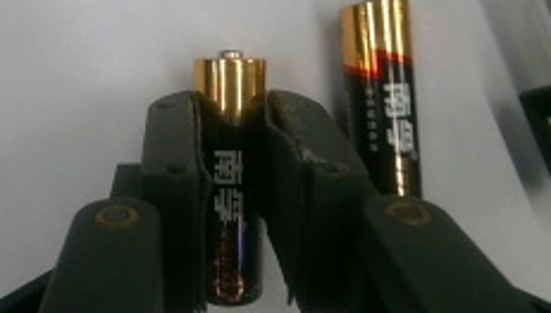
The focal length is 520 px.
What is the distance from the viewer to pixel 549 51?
12.9cm

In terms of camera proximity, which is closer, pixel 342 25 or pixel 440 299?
pixel 440 299

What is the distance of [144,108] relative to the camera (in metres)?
0.109

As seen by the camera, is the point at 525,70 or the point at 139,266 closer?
the point at 139,266

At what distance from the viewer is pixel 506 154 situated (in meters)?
0.129

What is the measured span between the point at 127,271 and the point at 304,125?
0.137 feet

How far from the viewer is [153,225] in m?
0.070

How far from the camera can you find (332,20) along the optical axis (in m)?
0.117

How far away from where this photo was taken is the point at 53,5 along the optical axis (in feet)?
0.339

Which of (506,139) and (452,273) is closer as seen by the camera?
(452,273)

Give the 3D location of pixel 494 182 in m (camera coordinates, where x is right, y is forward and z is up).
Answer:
(0.050, 0.129, -0.006)

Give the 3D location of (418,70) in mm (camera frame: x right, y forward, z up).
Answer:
(31, 123, 19)

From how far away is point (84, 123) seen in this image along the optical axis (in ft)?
0.350

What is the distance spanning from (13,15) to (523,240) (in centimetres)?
12.6

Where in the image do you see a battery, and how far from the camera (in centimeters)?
(232, 221), 9.5 centimeters

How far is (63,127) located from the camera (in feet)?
0.346

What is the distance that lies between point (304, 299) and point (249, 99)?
3.6cm

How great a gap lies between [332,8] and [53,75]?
0.205 ft
